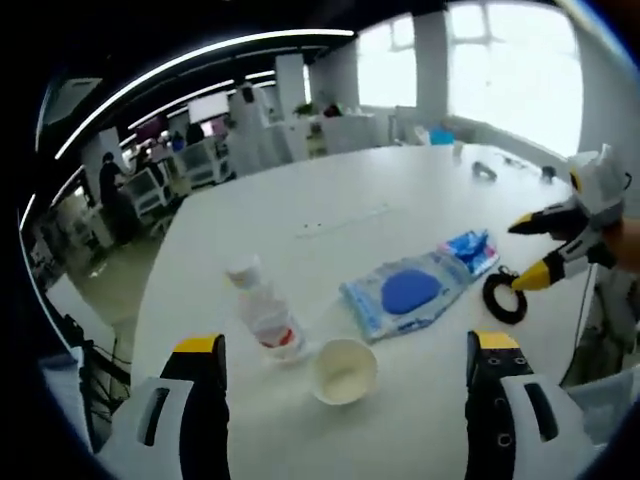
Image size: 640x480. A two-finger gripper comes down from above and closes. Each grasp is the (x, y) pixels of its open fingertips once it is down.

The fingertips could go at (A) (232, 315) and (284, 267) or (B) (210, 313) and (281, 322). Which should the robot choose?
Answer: A

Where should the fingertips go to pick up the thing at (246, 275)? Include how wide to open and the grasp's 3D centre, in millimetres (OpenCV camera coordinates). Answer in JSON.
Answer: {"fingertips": [[221, 287], [288, 288]], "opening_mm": 72, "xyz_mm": [-82, 40, 183]}

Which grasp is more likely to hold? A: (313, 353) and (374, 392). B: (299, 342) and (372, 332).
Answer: A

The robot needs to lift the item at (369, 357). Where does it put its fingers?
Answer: [[302, 371], [382, 363]]

